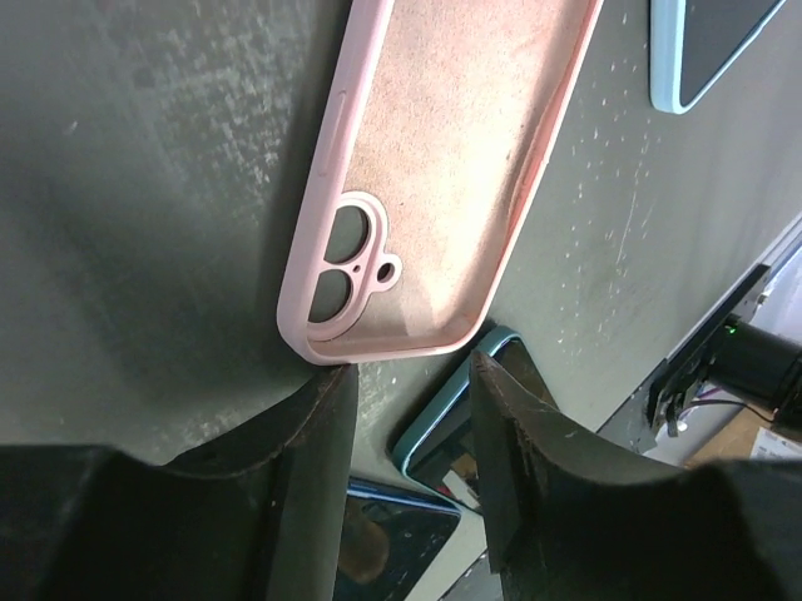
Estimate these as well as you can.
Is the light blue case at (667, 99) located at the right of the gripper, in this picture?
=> Yes
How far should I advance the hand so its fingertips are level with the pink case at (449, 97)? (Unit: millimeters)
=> Approx. 41mm
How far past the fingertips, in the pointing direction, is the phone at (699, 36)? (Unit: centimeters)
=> Approx. 12cm
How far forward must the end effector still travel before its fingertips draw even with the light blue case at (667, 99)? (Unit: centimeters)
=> Approx. 11cm
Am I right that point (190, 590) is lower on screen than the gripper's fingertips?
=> Yes
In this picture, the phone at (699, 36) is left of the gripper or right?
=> Right
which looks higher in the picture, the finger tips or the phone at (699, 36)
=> The phone at (699, 36)
